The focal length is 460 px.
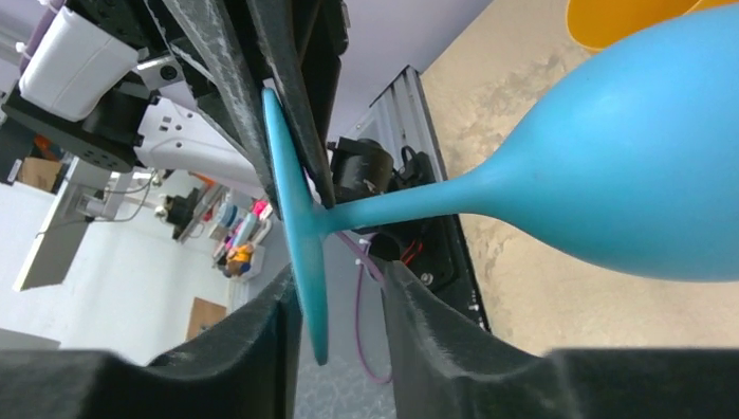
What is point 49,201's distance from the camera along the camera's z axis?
2.656 m

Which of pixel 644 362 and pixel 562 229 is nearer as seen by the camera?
pixel 644 362

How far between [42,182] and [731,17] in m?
3.390

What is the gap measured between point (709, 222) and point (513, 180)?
4.1 centimetres

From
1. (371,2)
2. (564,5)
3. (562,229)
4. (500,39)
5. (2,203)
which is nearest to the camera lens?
(562,229)

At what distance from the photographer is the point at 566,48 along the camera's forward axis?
49.6cm

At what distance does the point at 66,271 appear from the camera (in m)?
1.116

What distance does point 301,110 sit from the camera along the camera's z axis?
115 millimetres

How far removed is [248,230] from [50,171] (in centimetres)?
260.1

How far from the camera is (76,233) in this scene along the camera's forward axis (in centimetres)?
108.5

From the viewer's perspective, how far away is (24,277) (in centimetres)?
100.3

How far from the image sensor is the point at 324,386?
0.594 metres

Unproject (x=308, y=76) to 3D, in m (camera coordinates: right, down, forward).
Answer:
(-0.021, -0.046, 0.159)

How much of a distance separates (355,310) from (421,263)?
12.3 centimetres

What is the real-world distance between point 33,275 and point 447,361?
4.100 ft

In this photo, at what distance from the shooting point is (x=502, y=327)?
42.6 centimetres

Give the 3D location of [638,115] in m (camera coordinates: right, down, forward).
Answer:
(0.056, -0.020, 0.098)

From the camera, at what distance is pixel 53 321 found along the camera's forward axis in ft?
7.741

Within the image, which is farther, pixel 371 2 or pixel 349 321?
pixel 371 2

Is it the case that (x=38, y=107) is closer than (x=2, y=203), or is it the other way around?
(x=38, y=107)

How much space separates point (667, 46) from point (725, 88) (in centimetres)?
1.6

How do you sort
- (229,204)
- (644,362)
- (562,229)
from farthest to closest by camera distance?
1. (229,204)
2. (562,229)
3. (644,362)

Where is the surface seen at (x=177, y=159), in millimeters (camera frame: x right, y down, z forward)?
(-194, -50, 453)
